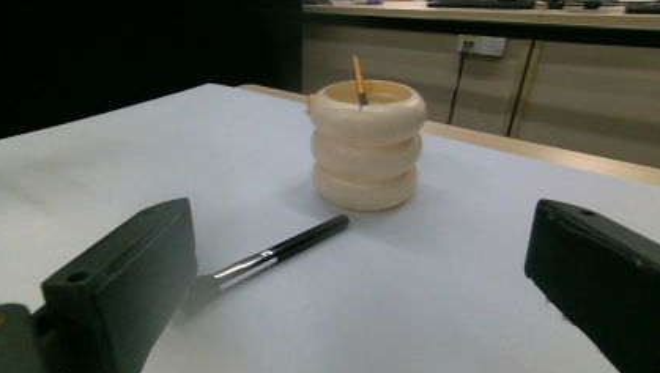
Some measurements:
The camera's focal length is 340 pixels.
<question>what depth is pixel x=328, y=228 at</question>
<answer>Approx. 11.0 in</answer>
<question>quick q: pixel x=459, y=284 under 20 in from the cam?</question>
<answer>Yes</answer>
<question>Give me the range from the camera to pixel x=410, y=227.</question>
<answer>Approx. 11.6 in</answer>
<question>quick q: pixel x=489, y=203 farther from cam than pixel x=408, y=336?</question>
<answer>Yes</answer>
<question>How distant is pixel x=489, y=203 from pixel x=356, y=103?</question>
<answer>Approx. 6.3 in</answer>
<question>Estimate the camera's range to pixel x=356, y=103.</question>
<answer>Approx. 13.3 in</answer>
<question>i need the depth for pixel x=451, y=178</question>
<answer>Approx. 14.3 in</answer>
